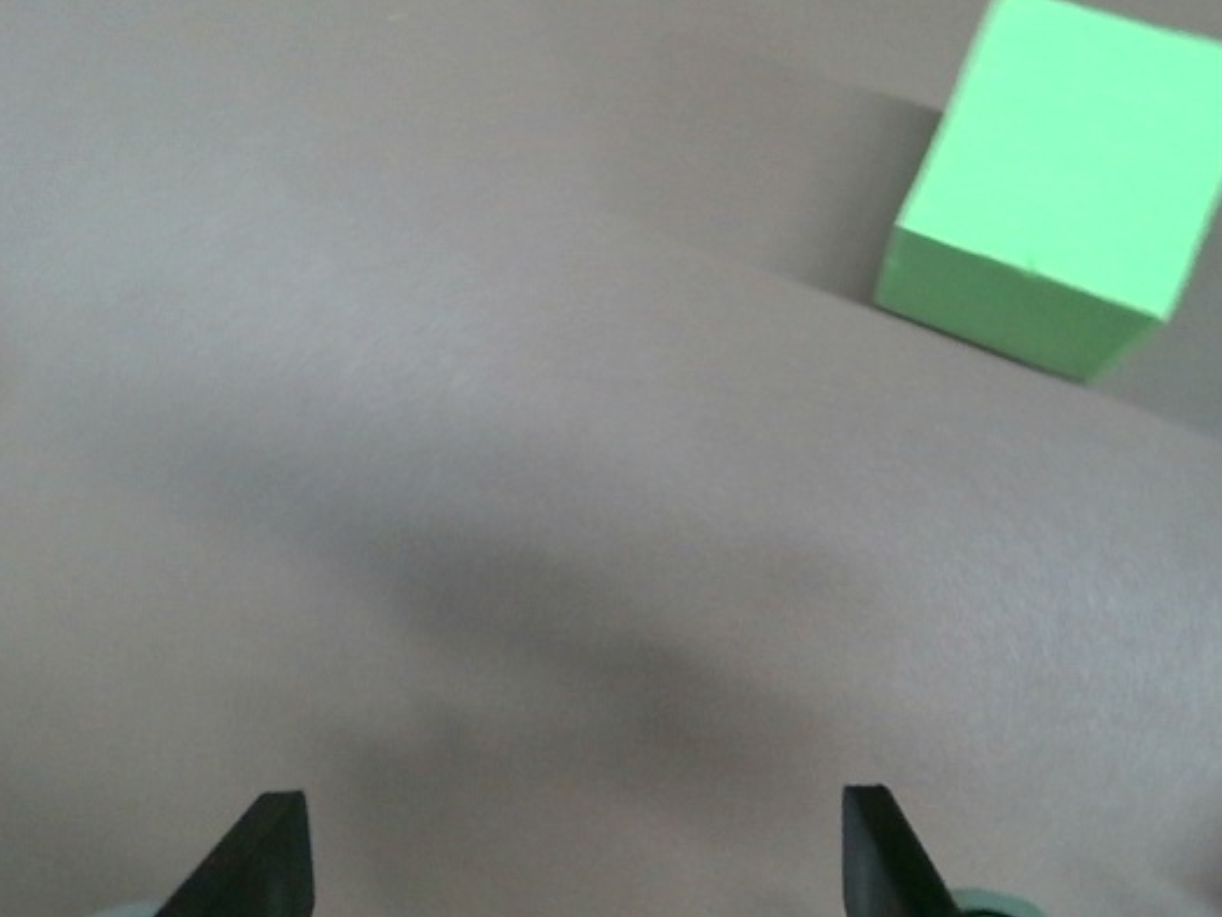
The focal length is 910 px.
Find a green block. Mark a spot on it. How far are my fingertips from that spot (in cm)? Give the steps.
Where the fingertips would meet: at (578, 801), depth ≈ 16.4 cm
Green block: at (1094, 129), depth ≈ 19.5 cm
Forward = object depth - fingertip depth = 19.5 - 16.4 = 3.1 cm
Right of the fingertips ≈ 11.0 cm
Down from the fingertips ≈ -13.4 cm
Straight-line distance = √(forward² + right² + down²) = √(3.1² + 11.0² + (-13.4)²) = 17.6 cm
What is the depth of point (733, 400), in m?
0.261
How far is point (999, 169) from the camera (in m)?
0.199
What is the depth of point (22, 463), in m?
0.313
